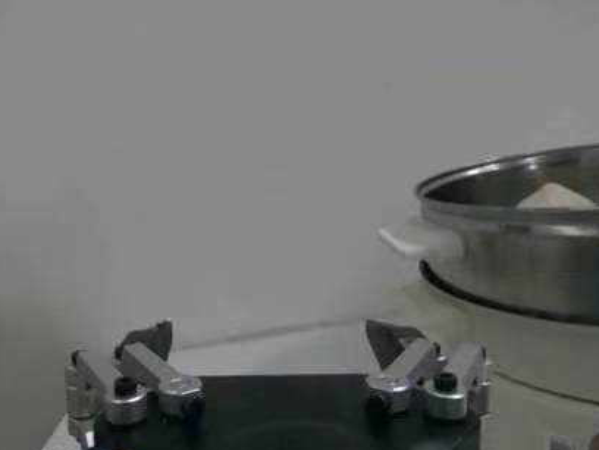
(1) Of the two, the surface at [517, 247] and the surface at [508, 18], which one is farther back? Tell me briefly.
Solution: It's the surface at [508, 18].
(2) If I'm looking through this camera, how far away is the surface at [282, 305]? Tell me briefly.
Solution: Looks like 72.6 centimeters.
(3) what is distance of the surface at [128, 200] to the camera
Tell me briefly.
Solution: It's 68.5 centimeters away.
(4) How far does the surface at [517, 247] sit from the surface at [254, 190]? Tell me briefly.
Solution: About 41.9 centimeters, straight-line.
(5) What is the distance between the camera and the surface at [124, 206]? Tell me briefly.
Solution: 68.7 centimeters.
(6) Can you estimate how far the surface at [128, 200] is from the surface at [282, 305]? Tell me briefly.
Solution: Around 27.6 centimeters.
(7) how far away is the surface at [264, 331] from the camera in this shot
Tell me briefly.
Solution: Approximately 72.7 centimeters.
